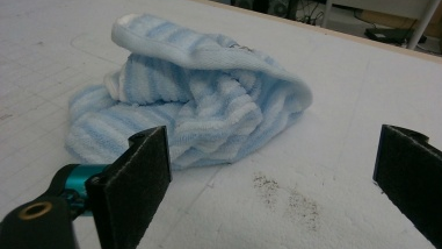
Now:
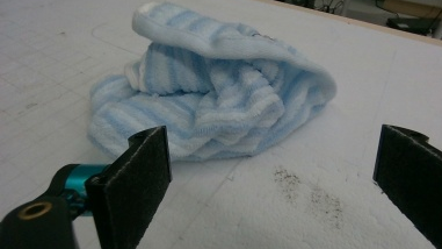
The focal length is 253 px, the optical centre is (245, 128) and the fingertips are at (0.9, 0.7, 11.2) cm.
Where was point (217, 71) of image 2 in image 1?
[196, 81]
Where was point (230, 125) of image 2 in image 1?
[209, 133]
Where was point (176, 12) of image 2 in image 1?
[156, 23]
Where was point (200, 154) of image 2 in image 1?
[180, 162]
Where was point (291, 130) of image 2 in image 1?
[270, 137]
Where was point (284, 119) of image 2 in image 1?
[263, 126]
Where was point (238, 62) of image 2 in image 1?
[216, 72]
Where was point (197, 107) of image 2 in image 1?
[177, 116]
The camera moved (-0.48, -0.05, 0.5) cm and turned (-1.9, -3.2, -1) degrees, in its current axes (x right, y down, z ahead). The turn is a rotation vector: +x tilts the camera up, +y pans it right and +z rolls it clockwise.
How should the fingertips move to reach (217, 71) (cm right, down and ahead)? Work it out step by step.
In image 1: (196, 81)
Lens distortion: small
With the camera's turn undone = (196, 81) rotated by (1.9, 3.2, 1) degrees = (211, 72)
Parallax in x = 211 - 217 = -6 px, too small to triangulate
Depth ≈ 16.7 cm
Right of the camera = (x - centre x) × depth / focal length = (217 - 245) × 16.7 / 253 = -1.8 cm
Down from the camera = (y - centre y) × depth / focal length = (71 - 128) × 16.7 / 253 = -3.8 cm
From the fingertips = (right, down, depth) - fingertips = (-1.8, -3.8, 16.7) - (0.9, 0.7, 11.2) = (-2.7, -4.5, 5.5) cm
Would closing now pinch that exact spot? no
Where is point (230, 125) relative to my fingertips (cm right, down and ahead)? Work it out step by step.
In image 1: (209, 133)
Lens distortion: small
With the camera's turn undone = (209, 133) rotated by (1.9, 3.2, 1) degrees = (223, 124)
Parallax in x = 223 - 230 = -7 px, too small to triangulate
Depth ≈ 15.0 cm
Right of the camera = (x - centre x) × depth / focal length = (230 - 245) × 15.0 / 253 = -0.9 cm
Down from the camera = (y - centre y) × depth / focal length = (125 - 128) × 15.0 / 253 = -0.2 cm
From the fingertips = (right, down, depth) - fingertips = (-0.9, -0.2, 15.0) - (0.9, 0.7, 11.2) = (-1.8, -0.9, 3.8) cm
Would closing now pinch that exact spot? no
